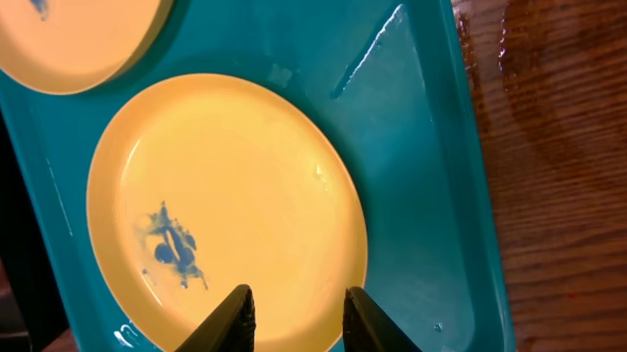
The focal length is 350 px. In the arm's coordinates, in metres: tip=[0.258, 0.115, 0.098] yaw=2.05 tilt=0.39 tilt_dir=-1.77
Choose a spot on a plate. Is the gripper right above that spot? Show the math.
Plate: pixel (225, 209)
Going straight down, the gripper lands at: (352, 210)
Offset right in the picture ≈ -0.080 m
Offset up in the picture ≈ -0.008 m
Picture right, in the arm's axes = (cos(yaw), sin(yaw)) = (cos(2.05), sin(2.05)) = (-0.461, 0.887)
Picture up, in the arm's axes = (-sin(yaw), cos(yaw)) = (-0.887, -0.461)
Move = offset right × picture right + offset up × picture up = -0.080 × (-0.461, 0.887) + (-0.008) × (-0.887, -0.461) = (0.044, -0.067) m
Goal = tip + move = (0.258, 0.115) + (0.044, -0.067) = (0.302, 0.048) m
Length of the move = √(0.044² + (-0.067)²) = 0.080 m
Lined up (within 0.02 m)? 0.080 ≥ 0.02, so no
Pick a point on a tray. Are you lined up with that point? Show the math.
Tray: pixel (348, 49)
Going straight down, the gripper lands at: (352, 210)
Offset right in the picture ≈ -0.006 m
Offset up in the picture ≈ 0.084 m
Picture right, in the arm's axes = (cos(yaw), sin(yaw)) = (cos(2.05), sin(2.05)) = (-0.461, 0.887)
Picture up, in the arm's axes = (-sin(yaw), cos(yaw)) = (-0.887, -0.461)
Move = offset right × picture right + offset up × picture up = -0.006 × (-0.461, 0.887) + 0.084 × (-0.887, -0.461) = (-0.072, -0.044) m
Goal = tip + move = (0.258, 0.115) + (-0.072, -0.044) = (0.186, 0.071) m
Length of the move = √((-0.072)² + (-0.044)²) = 0.084 m
Lined up (within 0.02 m)? 0.084 ≥ 0.02, so no
